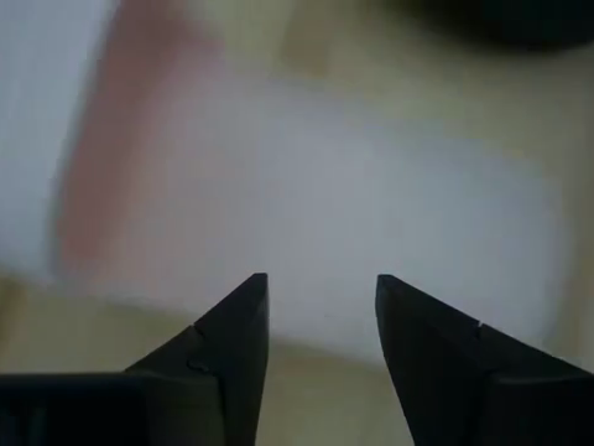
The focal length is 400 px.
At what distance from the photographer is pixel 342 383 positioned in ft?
0.477

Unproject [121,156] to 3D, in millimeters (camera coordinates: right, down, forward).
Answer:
(-71, -27, 161)

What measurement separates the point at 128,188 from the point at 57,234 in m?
0.033

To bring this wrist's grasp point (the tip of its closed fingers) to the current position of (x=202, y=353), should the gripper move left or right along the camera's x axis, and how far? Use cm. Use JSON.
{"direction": "left", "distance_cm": 2.3}

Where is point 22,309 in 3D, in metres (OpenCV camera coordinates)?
(-0.105, 0.033, 0.149)

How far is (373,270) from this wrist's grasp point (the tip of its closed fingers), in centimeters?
4.8

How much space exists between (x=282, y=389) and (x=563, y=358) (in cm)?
10.4

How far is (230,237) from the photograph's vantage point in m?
0.155

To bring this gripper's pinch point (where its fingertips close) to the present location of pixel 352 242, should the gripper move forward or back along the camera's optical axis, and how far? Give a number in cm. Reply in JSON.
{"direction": "forward", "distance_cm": 4.5}

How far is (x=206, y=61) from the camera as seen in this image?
0.553 feet

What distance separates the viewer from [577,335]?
0.489 feet

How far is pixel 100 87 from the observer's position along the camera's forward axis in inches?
6.54

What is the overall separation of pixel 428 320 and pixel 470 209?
0.094 metres

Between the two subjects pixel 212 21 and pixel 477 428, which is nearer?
pixel 477 428

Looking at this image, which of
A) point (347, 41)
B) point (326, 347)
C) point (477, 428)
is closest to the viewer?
point (477, 428)

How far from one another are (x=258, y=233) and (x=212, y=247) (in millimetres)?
18

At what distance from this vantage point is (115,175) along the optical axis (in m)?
0.159

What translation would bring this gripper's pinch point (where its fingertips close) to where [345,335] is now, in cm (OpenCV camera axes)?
(1.1, 2.2, 3.9)

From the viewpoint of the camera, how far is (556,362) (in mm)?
62

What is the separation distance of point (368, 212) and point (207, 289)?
6.9 centimetres

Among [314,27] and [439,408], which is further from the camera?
[314,27]

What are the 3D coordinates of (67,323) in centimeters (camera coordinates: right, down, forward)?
(-8.7, 3.8, 14.8)

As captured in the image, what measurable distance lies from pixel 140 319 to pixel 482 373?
0.125 metres

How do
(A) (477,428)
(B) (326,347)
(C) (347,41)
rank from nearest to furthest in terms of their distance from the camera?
(A) (477,428) → (B) (326,347) → (C) (347,41)

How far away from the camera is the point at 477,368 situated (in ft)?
0.199

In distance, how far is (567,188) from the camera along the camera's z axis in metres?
0.159

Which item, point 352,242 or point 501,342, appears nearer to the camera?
point 501,342
